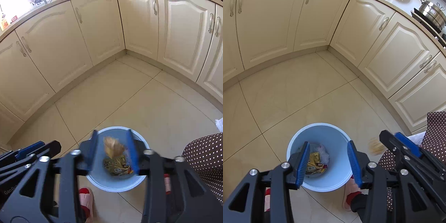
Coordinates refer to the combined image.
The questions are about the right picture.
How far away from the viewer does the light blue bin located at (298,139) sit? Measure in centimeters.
It's 35.1 cm away.
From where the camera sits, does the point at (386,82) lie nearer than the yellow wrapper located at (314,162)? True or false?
false
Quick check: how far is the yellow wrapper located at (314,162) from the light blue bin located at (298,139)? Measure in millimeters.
Roughly 183 mm.
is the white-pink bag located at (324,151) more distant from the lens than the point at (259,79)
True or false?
false
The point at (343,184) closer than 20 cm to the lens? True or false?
false
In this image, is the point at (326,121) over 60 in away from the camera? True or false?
false
